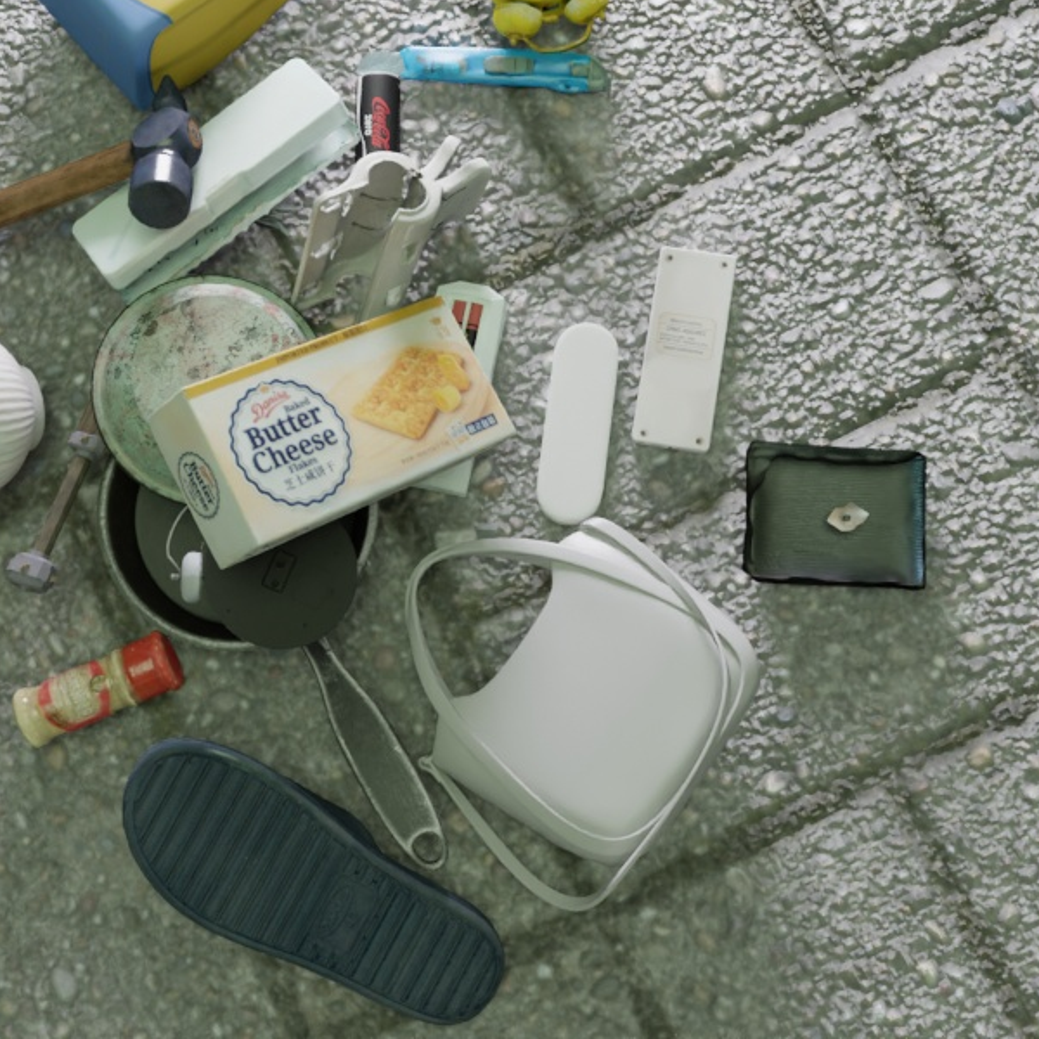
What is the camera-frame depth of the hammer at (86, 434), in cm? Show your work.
Edges: (279, 191), (33, 591)
Real size parallel to the image plane ≈ 31.4 cm
Size in the image = sqrt((279 - 33)^2 + (591 - 191)^2) = 470 px
Focal length ≈ 1590 px
Distance = focal length * real size / size in the image = 1590 * 31.4 / 470 = 106.2 cm
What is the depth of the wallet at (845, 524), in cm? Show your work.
Edges: (746, 513), (926, 513)
Real size parallel to the image plane ≈ 11.4 cm
Size in the image = 926 - 746 = 180 px
Distance = focal length * real size / size in the image = 1590 * 11.4 / 180 = 100.7 cm
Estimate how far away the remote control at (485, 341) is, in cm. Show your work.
Edges: (474, 282), (453, 495)
Real size parallel to the image plane ≈ 14.3 cm
Size in the image = sqrt((474 - 453)^2 + (495 - 282)^2) = 214 px
Distance = focal length * real size / size in the image = 1590 * 14.3 / 214 = 106.2 cm
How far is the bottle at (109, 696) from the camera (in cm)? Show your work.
Edges: (16, 724), (176, 655)
Real size parallel to the image plane ≈ 11.4 cm
Size in the image = sqrt((176 - 16)^2 + (724 - 655)^2) = 174 px
Distance = focal length * real size / size in the image = 1590 * 11.4 / 174 = 104.2 cm
